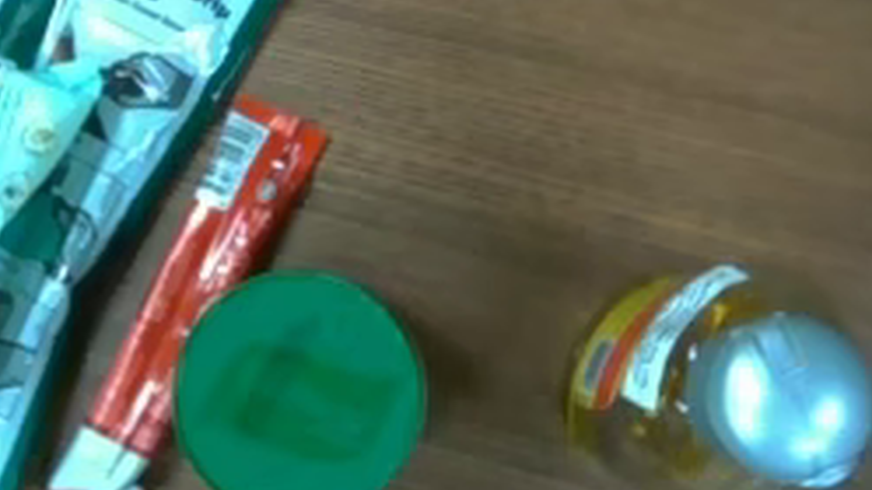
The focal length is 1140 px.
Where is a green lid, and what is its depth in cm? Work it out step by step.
Pixel: (302, 369)
Opposite edges: (176, 397), (421, 397)
Apparent span = 421 - 176 = 245 px
Actual span ≈ 6.4 cm
Distance = focal length × actual span / apparent span = 1140 × 6.4 / 245 = 29.8 cm
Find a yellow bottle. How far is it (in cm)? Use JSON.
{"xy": [723, 386], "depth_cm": 21.3}
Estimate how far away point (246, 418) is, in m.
0.298
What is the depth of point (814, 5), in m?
0.388
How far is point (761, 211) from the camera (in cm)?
37.8
